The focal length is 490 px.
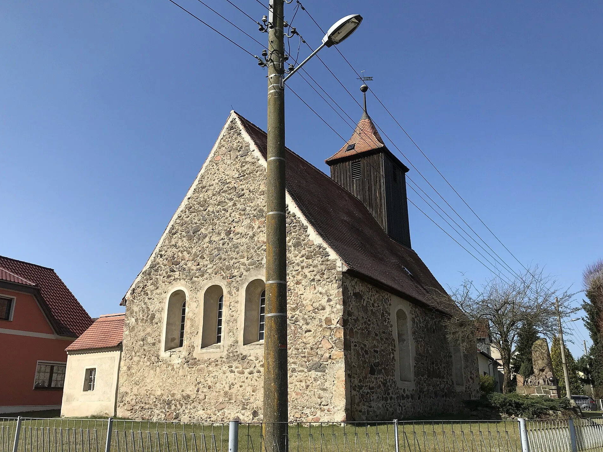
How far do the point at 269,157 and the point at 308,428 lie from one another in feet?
20.9

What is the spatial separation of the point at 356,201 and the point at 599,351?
91.7ft

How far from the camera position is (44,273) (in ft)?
82.4

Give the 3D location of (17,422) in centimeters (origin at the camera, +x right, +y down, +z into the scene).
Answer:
(-467, 324, 803)

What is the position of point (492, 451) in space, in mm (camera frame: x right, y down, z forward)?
(3151, 3731, 8138)

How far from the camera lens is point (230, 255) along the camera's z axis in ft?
45.7

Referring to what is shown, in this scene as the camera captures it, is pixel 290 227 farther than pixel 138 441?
Yes

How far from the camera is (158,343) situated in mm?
14504

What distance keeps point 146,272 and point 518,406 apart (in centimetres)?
1218

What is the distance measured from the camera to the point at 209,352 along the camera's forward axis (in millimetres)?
13338

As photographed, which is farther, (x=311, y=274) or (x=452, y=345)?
(x=452, y=345)

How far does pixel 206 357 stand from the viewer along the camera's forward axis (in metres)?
13.4

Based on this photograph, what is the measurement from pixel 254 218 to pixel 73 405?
356 inches

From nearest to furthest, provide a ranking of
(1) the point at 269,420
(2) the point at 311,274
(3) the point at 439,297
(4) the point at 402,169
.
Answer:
(1) the point at 269,420 → (2) the point at 311,274 → (3) the point at 439,297 → (4) the point at 402,169

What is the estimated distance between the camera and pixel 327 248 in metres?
12.2

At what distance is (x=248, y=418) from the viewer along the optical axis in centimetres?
1218

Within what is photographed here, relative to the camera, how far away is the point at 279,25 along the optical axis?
724 centimetres

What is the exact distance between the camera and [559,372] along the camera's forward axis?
46446mm

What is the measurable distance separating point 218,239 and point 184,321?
9.16 feet

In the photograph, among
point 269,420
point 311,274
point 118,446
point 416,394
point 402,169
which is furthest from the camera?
point 402,169

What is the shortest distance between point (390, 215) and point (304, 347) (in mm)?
10960

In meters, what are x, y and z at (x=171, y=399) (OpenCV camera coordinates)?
(-3.61, 4.82, 13.64)

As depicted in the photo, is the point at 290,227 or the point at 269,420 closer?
the point at 269,420
